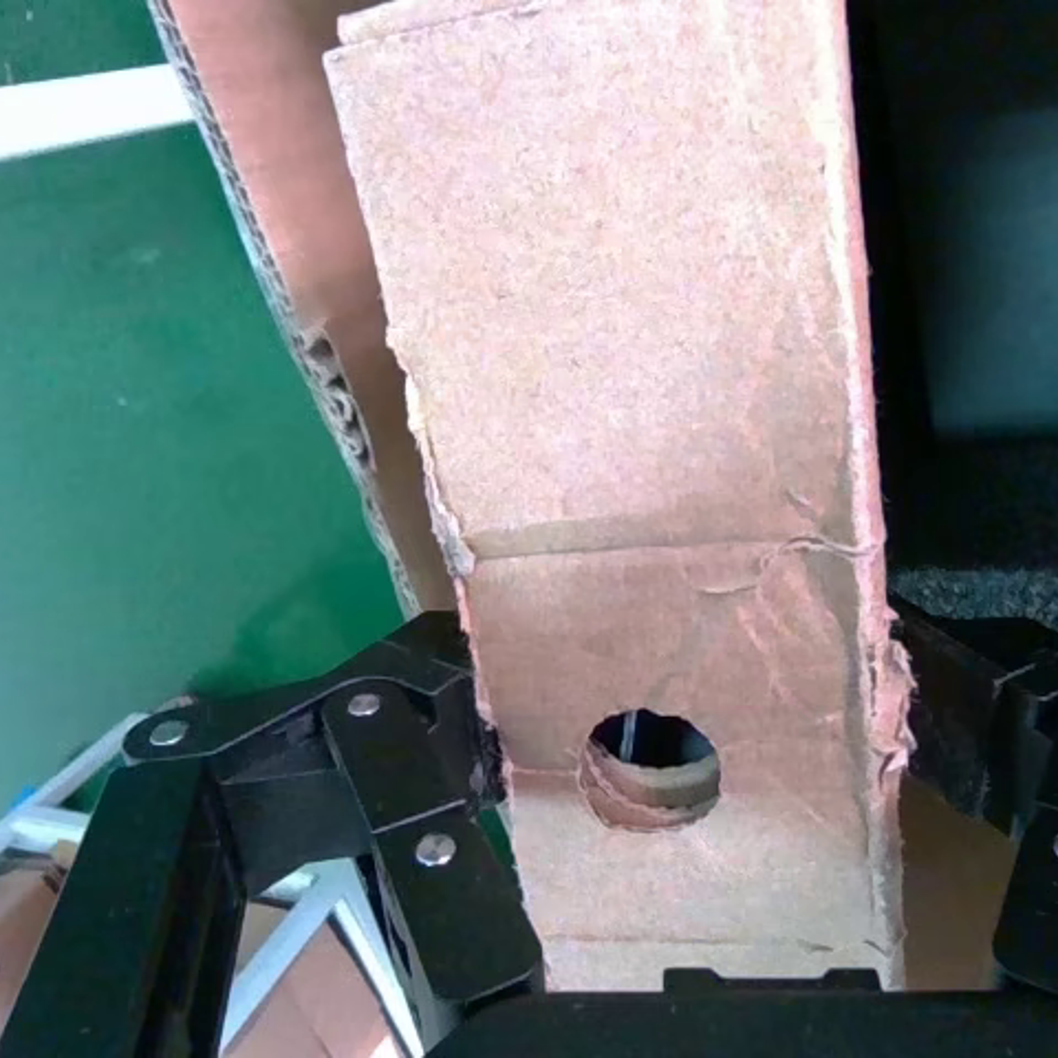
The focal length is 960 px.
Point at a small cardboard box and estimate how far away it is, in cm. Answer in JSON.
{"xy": [629, 331], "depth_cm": 11.1}
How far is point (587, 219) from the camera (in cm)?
10.7
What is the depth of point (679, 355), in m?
0.111
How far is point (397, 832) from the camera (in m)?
0.097
